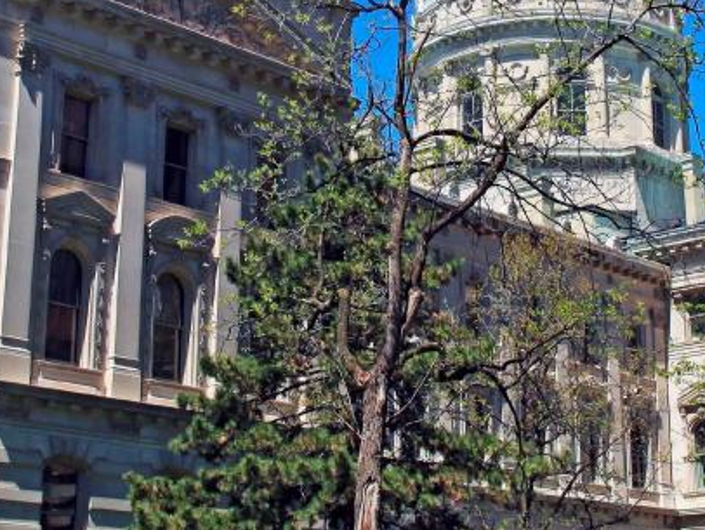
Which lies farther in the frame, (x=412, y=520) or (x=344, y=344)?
(x=412, y=520)

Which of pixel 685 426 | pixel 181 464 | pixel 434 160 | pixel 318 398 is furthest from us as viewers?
pixel 685 426

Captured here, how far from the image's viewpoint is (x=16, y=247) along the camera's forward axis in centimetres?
3976

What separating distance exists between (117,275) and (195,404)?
409 centimetres

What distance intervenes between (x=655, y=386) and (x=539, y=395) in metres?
19.6

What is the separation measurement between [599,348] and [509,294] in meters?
3.22

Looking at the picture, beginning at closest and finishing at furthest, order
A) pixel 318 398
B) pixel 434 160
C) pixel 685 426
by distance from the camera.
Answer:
pixel 434 160
pixel 318 398
pixel 685 426

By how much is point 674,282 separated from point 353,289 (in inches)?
1363

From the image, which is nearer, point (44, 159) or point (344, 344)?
point (344, 344)

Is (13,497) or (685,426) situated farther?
(685,426)

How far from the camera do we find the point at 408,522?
141ft

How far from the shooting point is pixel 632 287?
67700 millimetres

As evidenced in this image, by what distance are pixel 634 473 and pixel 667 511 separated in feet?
7.24

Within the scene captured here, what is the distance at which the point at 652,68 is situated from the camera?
7913 centimetres

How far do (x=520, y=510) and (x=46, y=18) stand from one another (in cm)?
1868

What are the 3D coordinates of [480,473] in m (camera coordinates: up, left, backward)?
(-5.07, -3.10, -39.82)

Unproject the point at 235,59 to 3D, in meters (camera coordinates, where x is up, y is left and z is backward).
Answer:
(5.92, 3.39, -46.05)

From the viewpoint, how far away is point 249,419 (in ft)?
127

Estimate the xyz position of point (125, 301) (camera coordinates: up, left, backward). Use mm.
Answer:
(-955, 5954, -42083)

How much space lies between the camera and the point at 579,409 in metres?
50.0

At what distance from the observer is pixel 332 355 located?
30.0 metres

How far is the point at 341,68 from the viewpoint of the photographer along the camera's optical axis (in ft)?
87.4

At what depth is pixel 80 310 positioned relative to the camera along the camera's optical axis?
41578 millimetres
